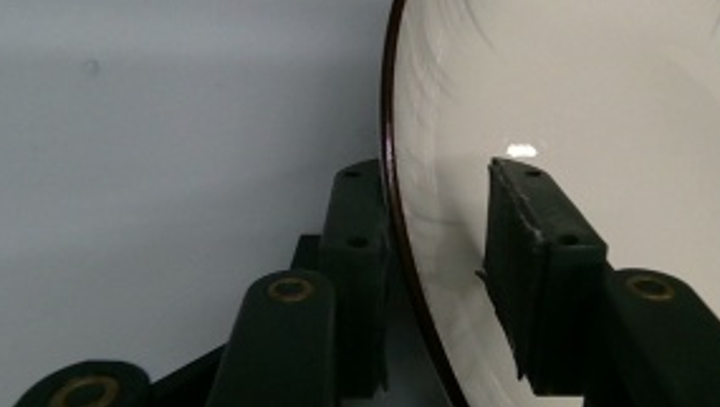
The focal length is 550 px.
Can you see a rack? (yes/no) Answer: no
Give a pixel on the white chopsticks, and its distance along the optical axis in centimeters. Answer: no white chopsticks in this image
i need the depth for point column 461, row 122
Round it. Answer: 11 centimetres
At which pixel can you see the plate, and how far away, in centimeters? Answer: column 648, row 157, 14 centimetres
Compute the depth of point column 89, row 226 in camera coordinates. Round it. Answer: 10 centimetres
